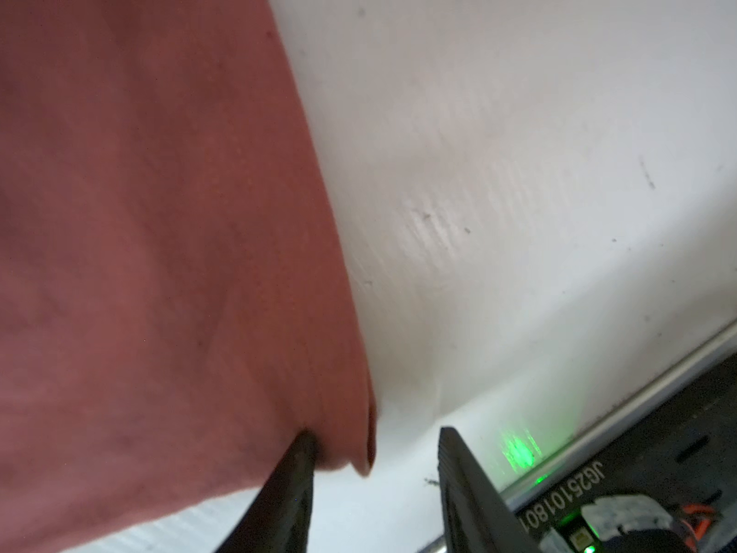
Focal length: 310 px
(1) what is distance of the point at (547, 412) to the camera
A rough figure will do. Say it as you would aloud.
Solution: one hundred thirteen millimetres
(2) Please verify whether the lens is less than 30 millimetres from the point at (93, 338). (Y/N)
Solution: N
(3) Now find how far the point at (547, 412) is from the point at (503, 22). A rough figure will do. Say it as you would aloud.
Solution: one hundred sixteen millimetres
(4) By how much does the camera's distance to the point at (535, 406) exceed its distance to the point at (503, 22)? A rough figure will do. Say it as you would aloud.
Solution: forty-one millimetres
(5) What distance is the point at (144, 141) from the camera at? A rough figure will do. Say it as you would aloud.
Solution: sixty-three millimetres
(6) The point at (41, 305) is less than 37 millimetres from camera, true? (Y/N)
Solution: N
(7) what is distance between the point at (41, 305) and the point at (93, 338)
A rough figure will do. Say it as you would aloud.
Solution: eleven millimetres
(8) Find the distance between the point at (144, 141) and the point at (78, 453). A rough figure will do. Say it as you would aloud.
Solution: seventy-six millimetres
